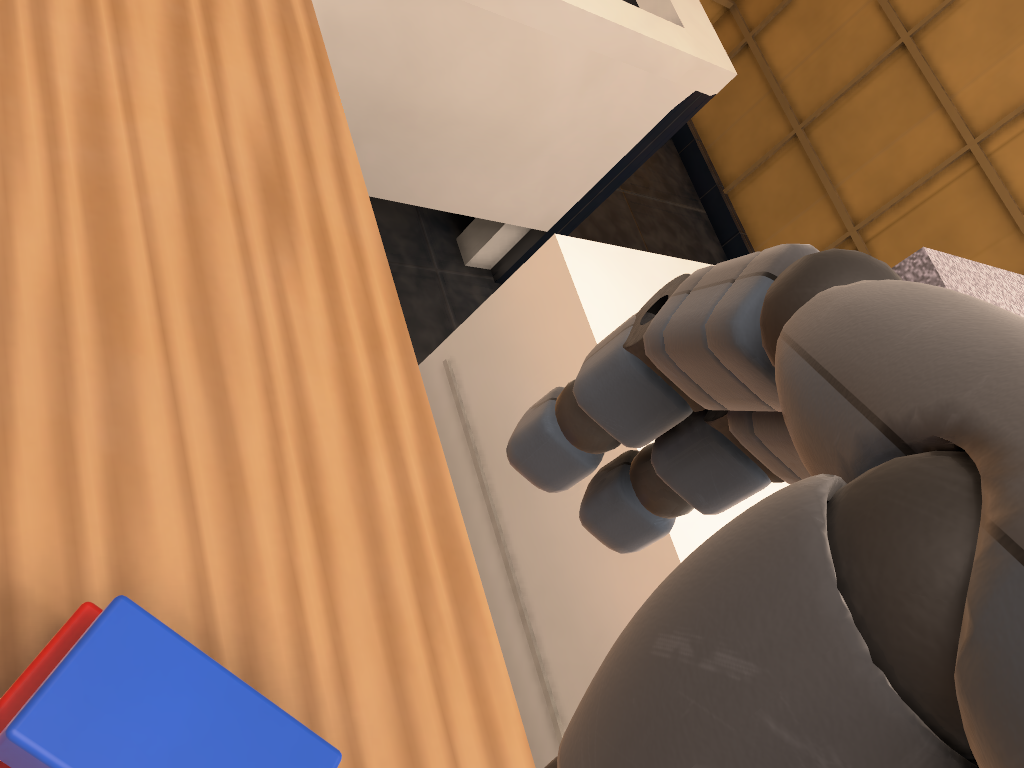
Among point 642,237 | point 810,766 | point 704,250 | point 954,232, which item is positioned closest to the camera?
point 810,766

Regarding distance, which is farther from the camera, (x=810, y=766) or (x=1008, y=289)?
(x=1008, y=289)

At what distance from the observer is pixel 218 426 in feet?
1.027

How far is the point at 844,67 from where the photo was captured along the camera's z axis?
2.170m

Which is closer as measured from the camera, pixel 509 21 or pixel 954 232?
pixel 509 21

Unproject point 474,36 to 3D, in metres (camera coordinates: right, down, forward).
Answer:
(-0.047, -0.438, 1.193)

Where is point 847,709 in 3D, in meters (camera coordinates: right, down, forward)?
(0.023, 0.023, 0.066)

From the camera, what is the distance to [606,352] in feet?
0.531

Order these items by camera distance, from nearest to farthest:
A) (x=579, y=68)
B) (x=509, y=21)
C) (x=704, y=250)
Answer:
(x=509, y=21) < (x=579, y=68) < (x=704, y=250)

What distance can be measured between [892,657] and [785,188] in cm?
235.0

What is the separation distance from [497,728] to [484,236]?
4.666ft

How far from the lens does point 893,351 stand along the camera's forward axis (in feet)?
0.280

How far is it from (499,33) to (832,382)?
1197 millimetres

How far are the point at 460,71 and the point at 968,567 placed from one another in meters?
1.253

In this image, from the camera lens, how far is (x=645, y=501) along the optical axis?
17.4cm

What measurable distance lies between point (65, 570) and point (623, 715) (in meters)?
0.228

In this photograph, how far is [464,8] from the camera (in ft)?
3.764

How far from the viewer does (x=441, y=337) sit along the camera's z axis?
1.596 m

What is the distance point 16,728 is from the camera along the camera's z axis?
0.201 m

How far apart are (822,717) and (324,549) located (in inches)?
10.34

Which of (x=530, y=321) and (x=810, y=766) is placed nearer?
(x=810, y=766)

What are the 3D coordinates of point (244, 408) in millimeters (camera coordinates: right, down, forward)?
(-91, 8, 323)

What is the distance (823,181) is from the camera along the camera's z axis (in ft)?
7.171
